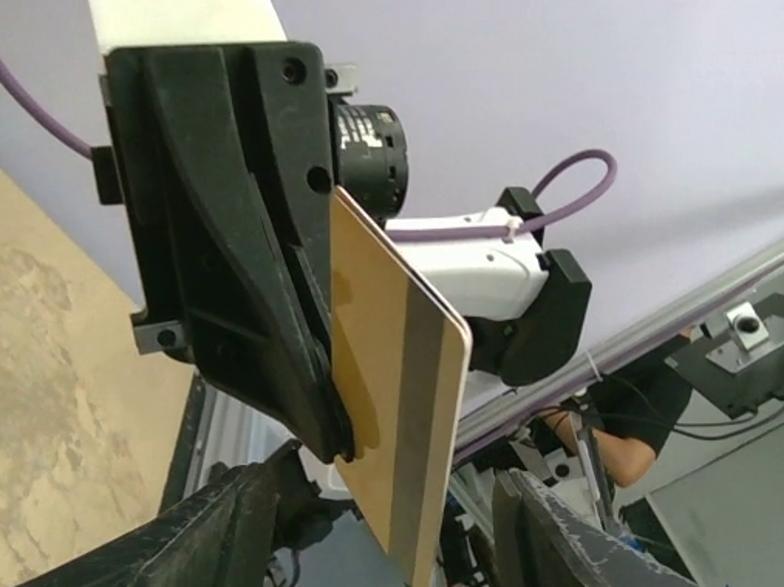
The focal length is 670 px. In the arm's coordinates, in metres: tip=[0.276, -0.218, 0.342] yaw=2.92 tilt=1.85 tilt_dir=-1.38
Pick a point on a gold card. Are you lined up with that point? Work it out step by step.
Gold card: pixel (399, 328)
Going straight down, the gripper lands at: (381, 480)
Gap right in the image ≈ -0.028 m, after correcting for the viewing angle (in raw pixels, the point is right of the landing spot)
Gap up in the image ≈ -0.008 m, after correcting for the viewing angle (in raw pixels, the point is above the landing spot)
Image right, in the arm's axes = (cos(yaw), sin(yaw)) = (cos(2.92), sin(2.92)) = (-0.976, 0.220)
Image up, in the arm's axes = (-sin(yaw), cos(yaw)) = (-0.220, -0.976)
Move = gap right × image right + gap up × image up = -0.028 × (-0.976, 0.220) + (-0.008) × (-0.220, -0.976) = (0.029, 0.002) m
New position = tip + move = (0.276, -0.218) + (0.029, 0.002) = (0.305, -0.216) m
Distance to move = √(0.029² + 0.002²) = 0.029 m
Lined up (within 0.02 m)? 0.029 ≥ 0.02, so no
